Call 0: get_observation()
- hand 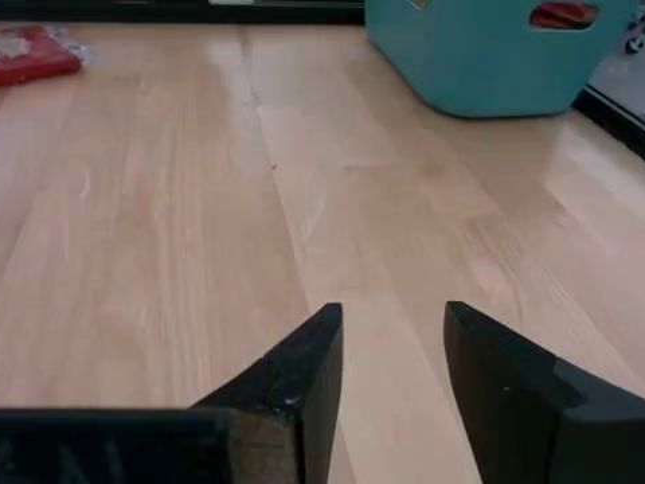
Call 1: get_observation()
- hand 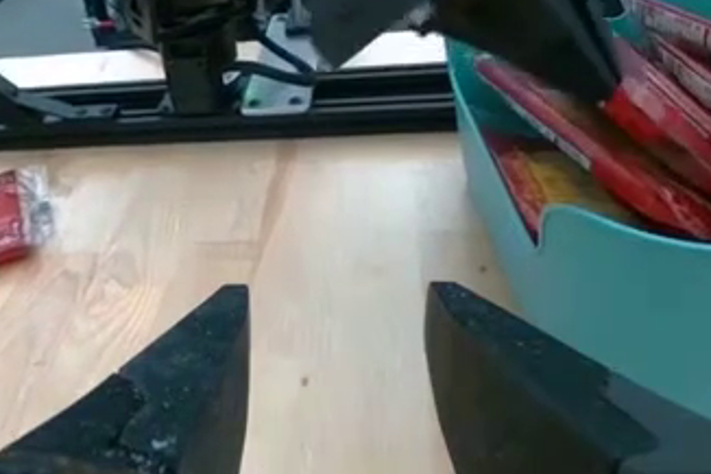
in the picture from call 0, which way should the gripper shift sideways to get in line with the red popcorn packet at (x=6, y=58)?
left
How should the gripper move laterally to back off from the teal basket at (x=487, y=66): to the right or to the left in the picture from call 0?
left
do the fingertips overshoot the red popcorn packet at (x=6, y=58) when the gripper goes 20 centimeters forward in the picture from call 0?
no
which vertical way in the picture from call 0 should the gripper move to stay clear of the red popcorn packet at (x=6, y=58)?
down
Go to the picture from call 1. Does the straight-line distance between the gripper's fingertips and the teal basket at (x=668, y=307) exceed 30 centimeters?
no
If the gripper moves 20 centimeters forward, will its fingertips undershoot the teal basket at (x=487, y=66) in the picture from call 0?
yes
